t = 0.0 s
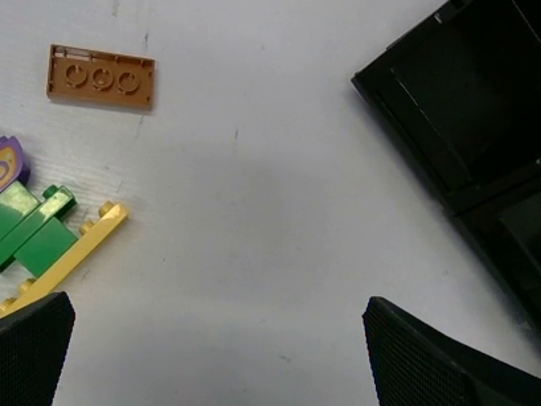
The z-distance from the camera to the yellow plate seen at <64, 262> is 28.4 centimeters.
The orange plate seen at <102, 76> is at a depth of 33.0 centimeters.
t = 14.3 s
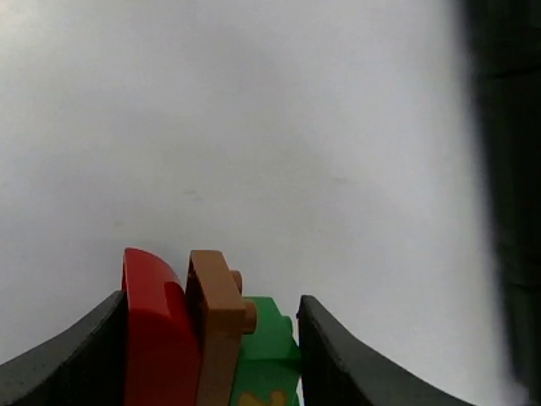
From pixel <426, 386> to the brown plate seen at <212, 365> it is 6.0 centimeters.
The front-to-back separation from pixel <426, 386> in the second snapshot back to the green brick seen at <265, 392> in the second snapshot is 5.2 centimeters.
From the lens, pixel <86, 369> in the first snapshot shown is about 31.0 centimeters away.
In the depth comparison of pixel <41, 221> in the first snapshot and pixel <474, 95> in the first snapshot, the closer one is pixel <41, 221> in the first snapshot.
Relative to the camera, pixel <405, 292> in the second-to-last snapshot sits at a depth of 38.4 centimeters.
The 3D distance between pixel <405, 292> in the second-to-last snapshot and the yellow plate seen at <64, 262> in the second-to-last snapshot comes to 24.0 centimeters.
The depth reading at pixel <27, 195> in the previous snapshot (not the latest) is 28.3 centimeters.
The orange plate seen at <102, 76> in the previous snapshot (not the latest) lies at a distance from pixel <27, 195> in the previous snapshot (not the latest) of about 9.4 centimeters.
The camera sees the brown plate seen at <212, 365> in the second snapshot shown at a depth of 12.7 centimeters.
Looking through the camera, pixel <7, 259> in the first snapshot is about 28.1 centimeters away.
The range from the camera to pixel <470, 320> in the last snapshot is 35.3 centimeters.
